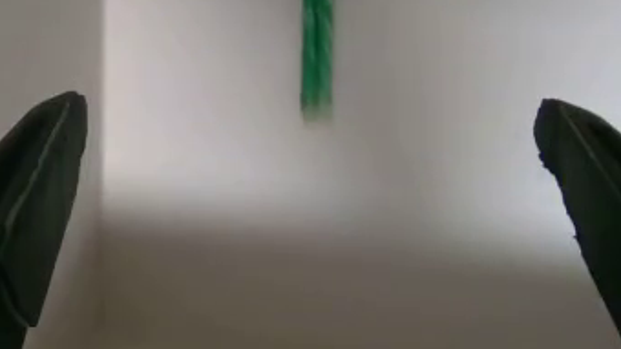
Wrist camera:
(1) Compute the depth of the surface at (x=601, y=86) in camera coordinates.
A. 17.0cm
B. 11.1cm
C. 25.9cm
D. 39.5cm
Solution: C.
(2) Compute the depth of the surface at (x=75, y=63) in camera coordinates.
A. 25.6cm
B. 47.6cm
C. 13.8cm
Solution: A.
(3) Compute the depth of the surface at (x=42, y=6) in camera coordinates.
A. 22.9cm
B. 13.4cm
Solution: A.
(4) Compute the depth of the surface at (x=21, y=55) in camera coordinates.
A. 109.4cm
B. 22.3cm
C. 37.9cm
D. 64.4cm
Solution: B.
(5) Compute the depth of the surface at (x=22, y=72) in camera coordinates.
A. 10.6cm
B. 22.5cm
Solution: B.
